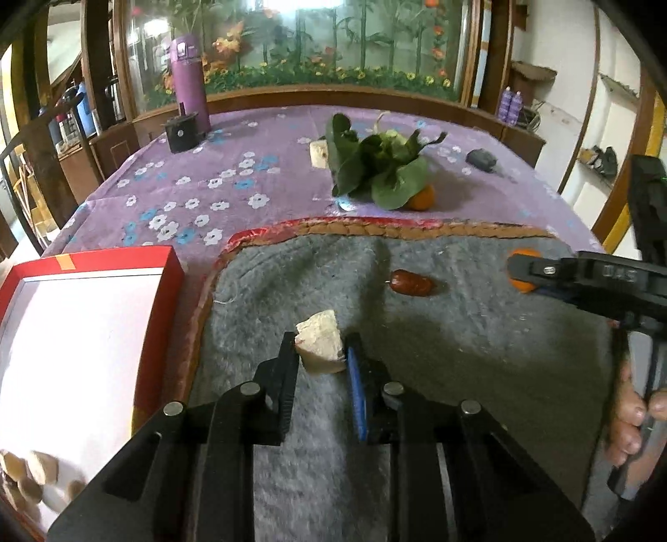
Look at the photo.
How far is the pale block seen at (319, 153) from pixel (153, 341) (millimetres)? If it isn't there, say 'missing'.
270 mm.
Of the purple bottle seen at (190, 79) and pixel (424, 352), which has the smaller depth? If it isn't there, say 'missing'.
Pixel (424, 352).
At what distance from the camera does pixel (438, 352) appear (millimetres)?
139 mm.
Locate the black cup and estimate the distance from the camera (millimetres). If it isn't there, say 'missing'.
(181, 132), 346 mm
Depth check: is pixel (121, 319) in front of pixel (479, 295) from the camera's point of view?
Yep.
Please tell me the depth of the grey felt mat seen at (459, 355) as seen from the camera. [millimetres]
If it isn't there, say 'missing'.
137 mm.
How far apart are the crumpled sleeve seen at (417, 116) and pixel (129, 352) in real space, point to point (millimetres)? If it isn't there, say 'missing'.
missing
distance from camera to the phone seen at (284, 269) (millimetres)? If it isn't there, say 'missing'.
missing
